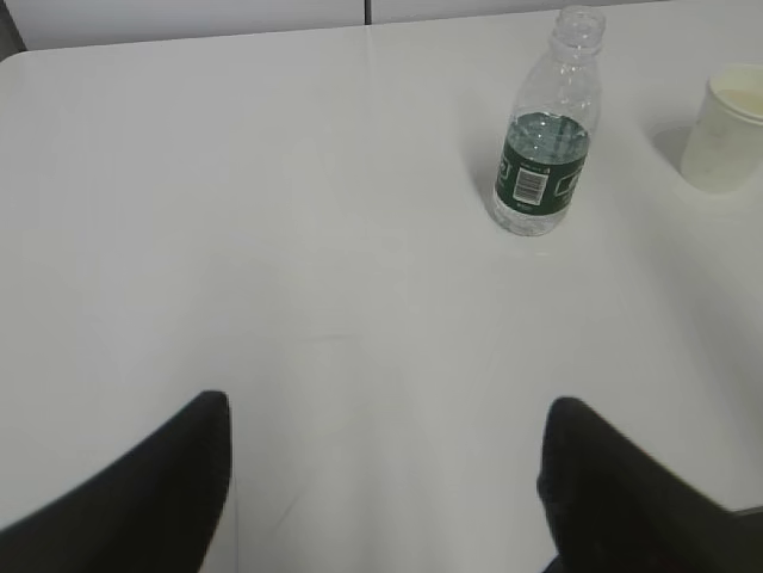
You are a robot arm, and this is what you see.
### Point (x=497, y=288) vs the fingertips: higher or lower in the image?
higher

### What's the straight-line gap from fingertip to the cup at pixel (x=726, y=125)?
approx. 17.3 in

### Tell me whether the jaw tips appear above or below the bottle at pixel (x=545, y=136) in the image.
below

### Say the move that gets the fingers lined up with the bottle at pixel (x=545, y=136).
4.1 in to the right; 0.5 in up

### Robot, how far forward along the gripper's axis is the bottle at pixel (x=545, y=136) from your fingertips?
approx. 11.7 in

